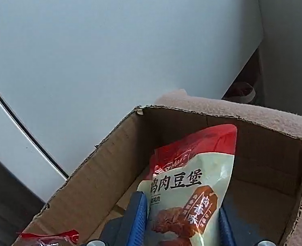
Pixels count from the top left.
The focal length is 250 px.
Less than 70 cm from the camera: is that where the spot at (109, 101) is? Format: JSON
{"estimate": true}
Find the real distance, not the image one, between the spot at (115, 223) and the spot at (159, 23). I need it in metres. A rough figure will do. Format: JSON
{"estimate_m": 0.31}
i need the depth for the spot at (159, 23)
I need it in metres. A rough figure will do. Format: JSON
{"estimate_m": 0.34}
